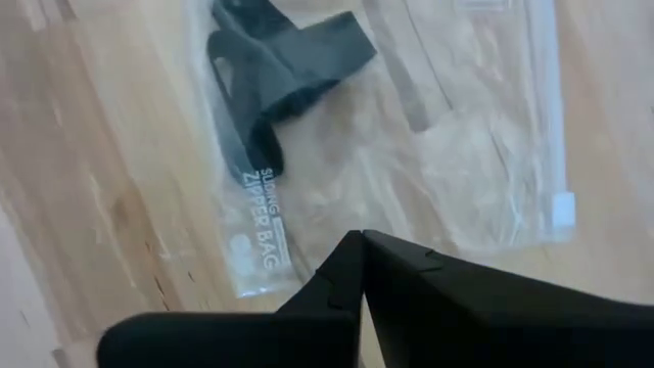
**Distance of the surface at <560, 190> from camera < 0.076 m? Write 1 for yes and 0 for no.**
0

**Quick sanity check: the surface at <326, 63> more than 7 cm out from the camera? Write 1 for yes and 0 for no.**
1

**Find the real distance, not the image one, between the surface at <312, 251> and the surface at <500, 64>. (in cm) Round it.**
Approximately 12 cm

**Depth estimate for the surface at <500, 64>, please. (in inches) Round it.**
Approximately 6 in

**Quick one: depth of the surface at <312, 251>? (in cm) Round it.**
Approximately 14 cm

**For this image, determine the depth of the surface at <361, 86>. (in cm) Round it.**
Approximately 15 cm

